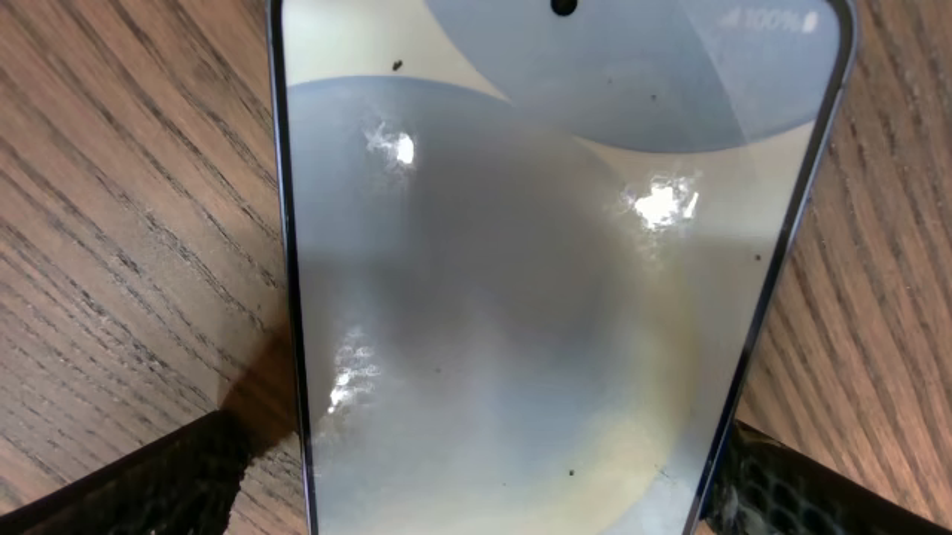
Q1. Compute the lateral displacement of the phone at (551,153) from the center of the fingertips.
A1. 0.5 in to the right.

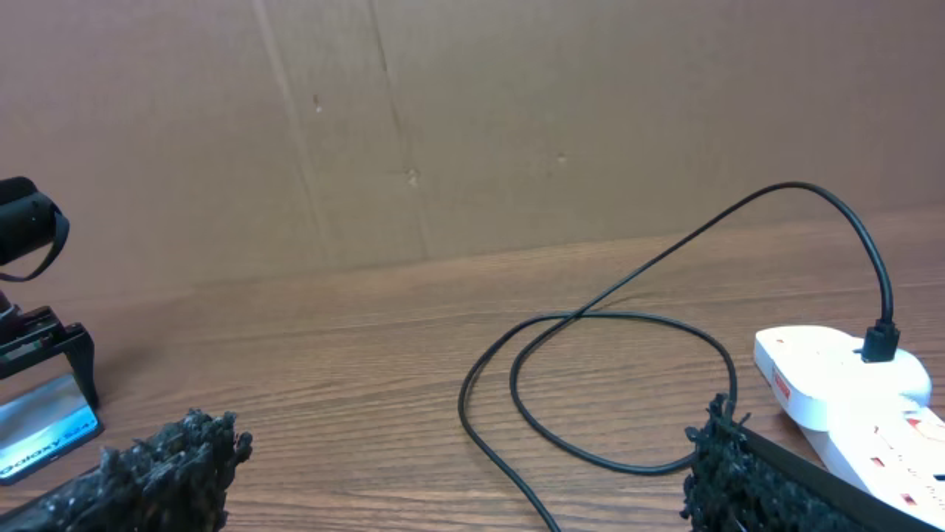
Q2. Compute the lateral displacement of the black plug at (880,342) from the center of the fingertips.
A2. 8.9 in to the right.

